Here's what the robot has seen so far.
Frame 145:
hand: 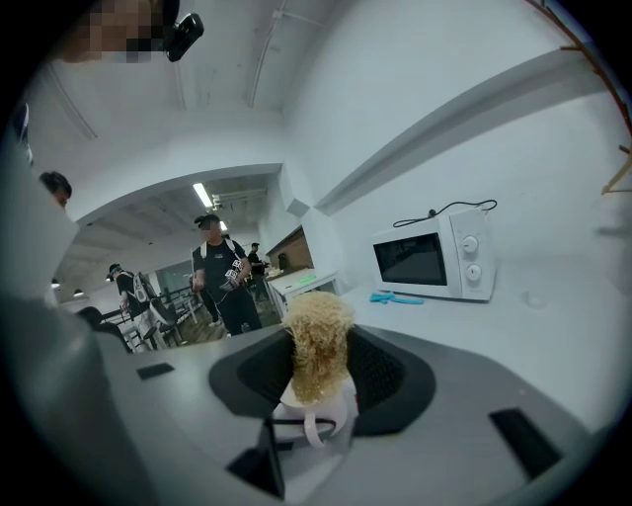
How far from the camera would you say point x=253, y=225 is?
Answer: 5.30 m.
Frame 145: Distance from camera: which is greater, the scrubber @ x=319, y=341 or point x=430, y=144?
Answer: Point x=430, y=144.
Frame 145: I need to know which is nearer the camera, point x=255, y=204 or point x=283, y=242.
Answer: Point x=283, y=242.
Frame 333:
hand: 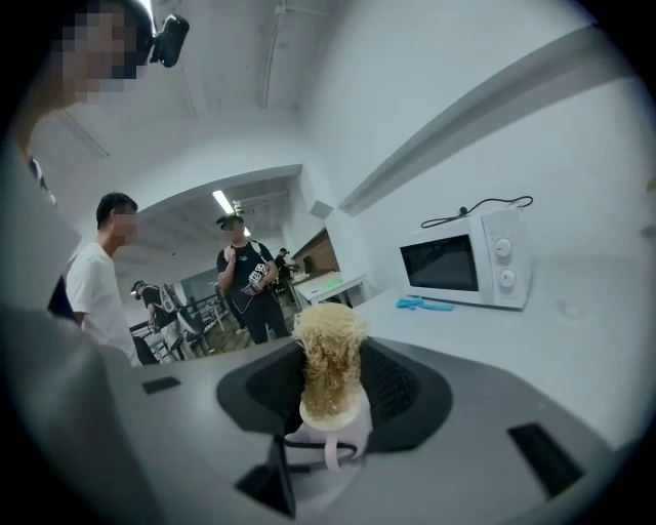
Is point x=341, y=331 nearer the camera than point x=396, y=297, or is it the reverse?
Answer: Point x=341, y=331.
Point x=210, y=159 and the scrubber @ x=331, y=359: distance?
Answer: 2.07 m.
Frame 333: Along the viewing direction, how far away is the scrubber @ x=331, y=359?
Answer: 0.09 m.
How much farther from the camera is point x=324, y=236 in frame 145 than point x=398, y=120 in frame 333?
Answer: 1.00 m.
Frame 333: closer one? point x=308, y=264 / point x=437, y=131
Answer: Point x=437, y=131.
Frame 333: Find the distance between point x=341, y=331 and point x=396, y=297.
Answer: 0.63 m.
